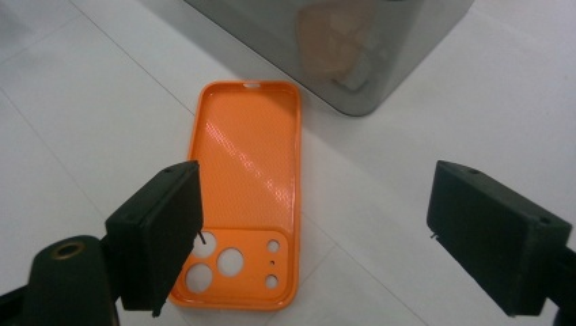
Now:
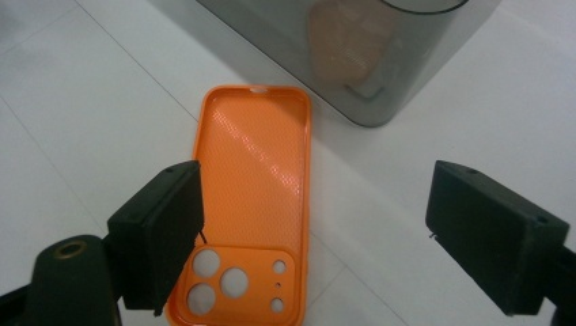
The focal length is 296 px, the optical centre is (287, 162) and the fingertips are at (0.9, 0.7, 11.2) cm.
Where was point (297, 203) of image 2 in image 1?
[289, 187]
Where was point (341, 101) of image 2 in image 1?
[329, 93]
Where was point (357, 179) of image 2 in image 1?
[346, 164]
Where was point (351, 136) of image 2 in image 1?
[338, 125]
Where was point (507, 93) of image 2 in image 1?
[482, 84]
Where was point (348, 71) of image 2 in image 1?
[334, 66]
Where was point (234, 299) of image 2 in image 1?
[230, 277]
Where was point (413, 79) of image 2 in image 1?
[392, 68]
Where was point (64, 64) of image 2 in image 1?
[68, 66]
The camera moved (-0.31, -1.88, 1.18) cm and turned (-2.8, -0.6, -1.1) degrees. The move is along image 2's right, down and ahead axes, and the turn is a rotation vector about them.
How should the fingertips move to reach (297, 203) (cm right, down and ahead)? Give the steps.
Match in image 1: (289, 187)
Lens distortion: small
With the camera's turn undone = (289, 187) rotated by (2.8, 0.6, 1.1) degrees = (292, 173)
Parallax in y = 173 - 203 = -30 px
Pixels from centre = 173 - 162 = 11 px
Depth = (focal length * move down - pixels from centre * move ahead) / parallax = (296 * (-1.88) - 11 * 1.18) / (-30) = (-556.48 - 12.98) / (-30) = -569.46 / (-30) = 19.0 cm
Right of the camera = (x - centre x) * depth / focal length = (297 - 287) * 19.0 / 296 = 0.6 cm
Down from the camera = (y - centre y) * depth / focal length = (203 - 162) * 19.0 / 296 = 2.6 cm
Offset = (right, down, depth) - fingertips = (0.6, 2.6, 19.0) - (0.9, 0.7, 11.2) = (-0.3, 1.9, 7.8) cm
Between the fingers? no
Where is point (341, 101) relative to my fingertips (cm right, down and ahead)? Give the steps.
Match in image 1: (329, 93)
Lens distortion: small
With the camera's turn undone = (329, 93) rotated by (2.8, 0.6, 1.1) degrees = (334, 78)
Parallax in y = 78 - 101 = -23 px
Pixels from centre = 78 - 162 = -84 px
Depth = (focal length * move down - pixels from centre * move ahead) / parallax = (296 * (-1.88) - (-84) * 1.18) / (-23) = (-556.48 - (-99.12)) / (-23) = -457.36 / (-23) = 19.9 cm
Right of the camera = (x - centre x) * depth / focal length = (341 - 287) * 19.9 / 296 = 3.6 cm
Down from the camera = (y - centre y) * depth / focal length = (101 - 162) * 19.9 / 296 = -4.1 cm
Offset = (right, down, depth) - fingertips = (3.6, -4.1, 19.9) - (0.9, 0.7, 11.2) = (2.7, -4.8, 8.7) cm
Between the fingers? no
